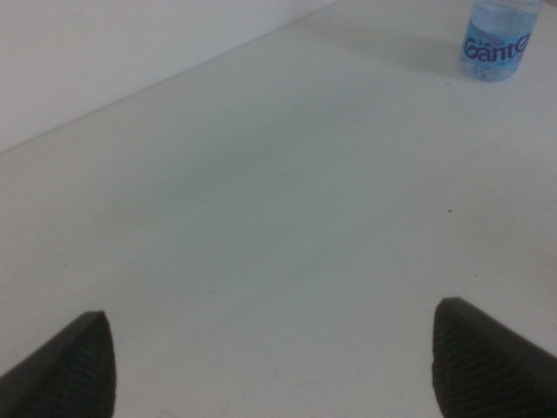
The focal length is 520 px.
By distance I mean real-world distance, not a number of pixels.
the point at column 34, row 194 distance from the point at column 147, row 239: 138 mm
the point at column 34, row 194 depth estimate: 514 mm
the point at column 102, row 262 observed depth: 455 mm
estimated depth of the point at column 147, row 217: 488 mm
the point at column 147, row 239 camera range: 470 mm
